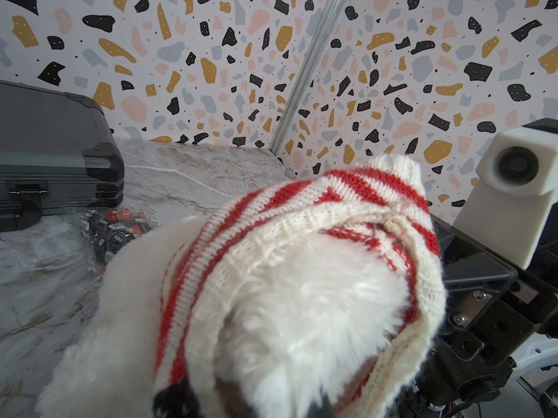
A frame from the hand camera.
Operator: Is point [117, 172] or point [474, 278] the nearer one?
A: point [474, 278] B: point [117, 172]
Robot: A: point [474, 278]
Operator: Straight-line distance, point [526, 157] to point [427, 383]?
A: 27.6 centimeters B: 7.2 centimeters C: 14.0 centimeters D: 54.2 centimeters
Robot: C: 14.0 centimeters
Operator: Compute the depth of point [196, 171] in camera coordinates.
A: 33.4 centimeters B: 60.7 centimeters
Robot: B: 60.7 centimeters
